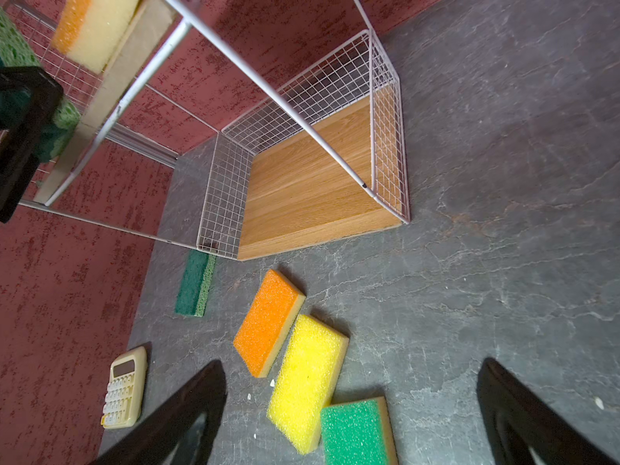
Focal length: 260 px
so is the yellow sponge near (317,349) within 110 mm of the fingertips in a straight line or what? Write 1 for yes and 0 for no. 0
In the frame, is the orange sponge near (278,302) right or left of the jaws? Left
